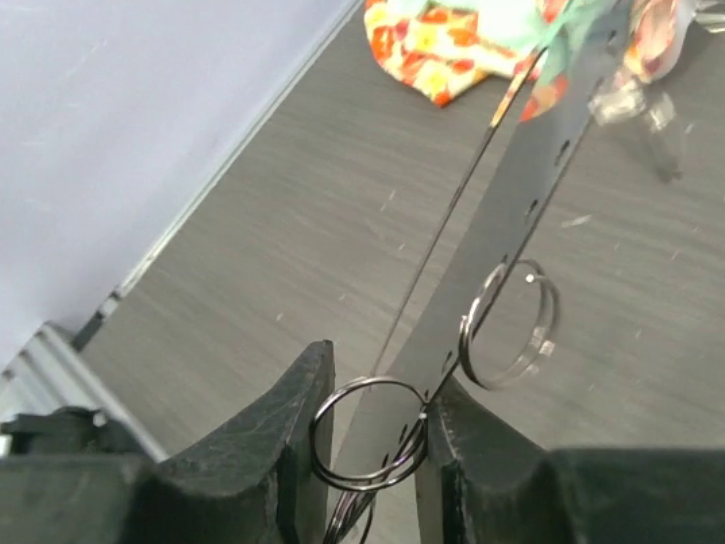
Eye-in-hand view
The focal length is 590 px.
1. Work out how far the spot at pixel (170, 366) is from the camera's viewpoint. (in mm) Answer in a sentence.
The distance from the camera to the spot at pixel (170, 366) is 609 millimetres.
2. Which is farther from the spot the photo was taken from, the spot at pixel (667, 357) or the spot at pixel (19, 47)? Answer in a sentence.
Comparing the spot at pixel (19, 47) and the spot at pixel (667, 357), the more distant object is the spot at pixel (19, 47).
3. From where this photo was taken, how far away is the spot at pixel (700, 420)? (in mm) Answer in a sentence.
The spot at pixel (700, 420) has a depth from the camera of 374 millimetres.
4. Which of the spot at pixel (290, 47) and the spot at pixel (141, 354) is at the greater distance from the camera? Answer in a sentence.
As for the spot at pixel (290, 47) and the spot at pixel (141, 354), the farther away is the spot at pixel (290, 47).
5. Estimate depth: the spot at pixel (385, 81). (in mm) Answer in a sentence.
The estimated depth of the spot at pixel (385, 81) from the camera is 683 millimetres.
